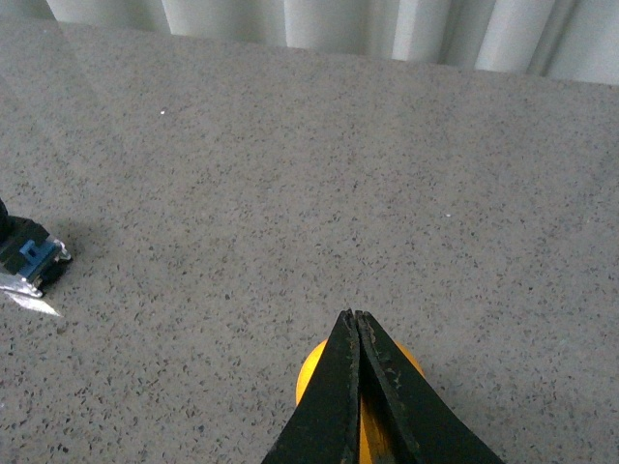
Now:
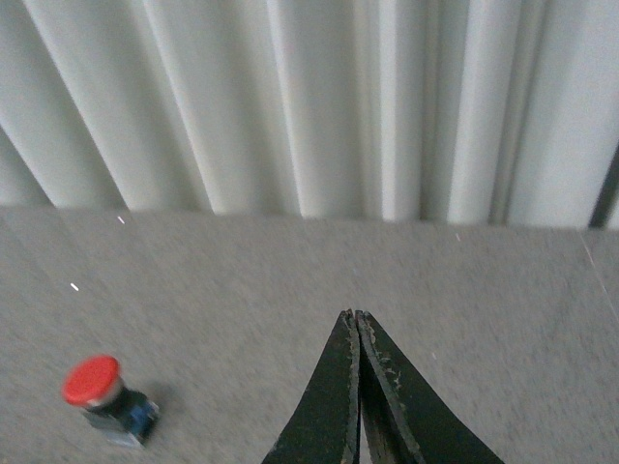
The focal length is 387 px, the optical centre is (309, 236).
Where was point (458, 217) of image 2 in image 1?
[492, 62]
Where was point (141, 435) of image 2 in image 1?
[39, 279]
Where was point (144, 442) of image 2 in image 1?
[43, 288]
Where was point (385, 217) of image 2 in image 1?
[395, 56]
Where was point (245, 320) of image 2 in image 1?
[200, 156]
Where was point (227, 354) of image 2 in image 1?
[172, 193]
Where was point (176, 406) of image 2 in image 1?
[95, 250]
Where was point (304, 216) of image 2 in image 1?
[290, 46]
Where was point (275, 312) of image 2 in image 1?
[241, 149]
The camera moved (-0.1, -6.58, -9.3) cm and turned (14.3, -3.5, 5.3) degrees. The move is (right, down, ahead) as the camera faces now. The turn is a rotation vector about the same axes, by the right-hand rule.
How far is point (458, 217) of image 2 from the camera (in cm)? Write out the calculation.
In image 1: (492, 62)
Lens distortion: small
Without the rotation = (492, 62) rotated by (-14.3, 3.5, -5.3) degrees = (494, 149)
Shift in y = 149 - 217 = -68 px
Pixels from centre = 149 - 236 = -87 px
Depth = (focal length * move down - pixels from centre * move ahead) / shift = (387 * (-6.58) - (-87) * (-9.3)) / (-68) = (-2546.46 - 809.1) / (-68) = -3355.56 / (-68) = 49.3 cm
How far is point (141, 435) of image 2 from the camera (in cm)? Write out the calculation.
In image 1: (39, 279)
Lens distortion: small
Without the rotation = (39, 279) rotated by (-14.3, 3.5, -5.3) degrees = (66, 403)
Shift in x = 66 - 141 = -75 px
Pixels from centre = 66 - 309 = -243 px
Depth = (focal length * move right - pixels from centre * move ahead) / shift = (387 * (-0.1) - (-243) * (-9.3)) / (-75) = (-38.7 - 2259.9) / (-75) = -2298.6 / (-75) = 30.6 cm
